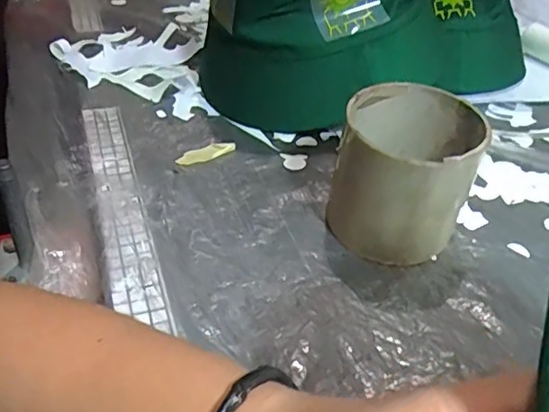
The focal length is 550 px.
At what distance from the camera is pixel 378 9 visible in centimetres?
44.9

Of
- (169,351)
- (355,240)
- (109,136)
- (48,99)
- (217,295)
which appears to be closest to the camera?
(169,351)

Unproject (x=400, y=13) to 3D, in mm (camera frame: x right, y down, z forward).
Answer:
(104, -158, 452)

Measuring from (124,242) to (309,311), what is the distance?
13.1 cm

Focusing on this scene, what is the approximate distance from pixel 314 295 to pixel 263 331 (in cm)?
4.0

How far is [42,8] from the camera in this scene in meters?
0.706

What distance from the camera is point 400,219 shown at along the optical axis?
1.110ft

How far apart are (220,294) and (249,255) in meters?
0.039

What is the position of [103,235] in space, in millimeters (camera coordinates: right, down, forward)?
(-112, 19, 361)

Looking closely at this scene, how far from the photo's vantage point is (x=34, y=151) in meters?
0.449

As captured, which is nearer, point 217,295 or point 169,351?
point 169,351

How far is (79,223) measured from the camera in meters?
0.379

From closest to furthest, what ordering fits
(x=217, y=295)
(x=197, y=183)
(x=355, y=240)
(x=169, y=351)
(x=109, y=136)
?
1. (x=169, y=351)
2. (x=217, y=295)
3. (x=355, y=240)
4. (x=197, y=183)
5. (x=109, y=136)

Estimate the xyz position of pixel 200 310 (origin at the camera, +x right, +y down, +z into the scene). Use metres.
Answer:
(-0.044, 0.062, 0.323)

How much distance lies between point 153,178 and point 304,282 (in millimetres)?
144

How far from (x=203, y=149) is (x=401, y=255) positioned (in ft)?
0.604

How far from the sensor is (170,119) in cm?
49.1

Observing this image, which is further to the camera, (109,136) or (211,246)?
(109,136)

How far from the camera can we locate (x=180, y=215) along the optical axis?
38.5 centimetres

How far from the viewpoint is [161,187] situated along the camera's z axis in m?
0.401

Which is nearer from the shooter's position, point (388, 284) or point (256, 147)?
point (388, 284)

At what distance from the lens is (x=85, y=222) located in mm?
377

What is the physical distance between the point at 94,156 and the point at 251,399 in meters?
0.300
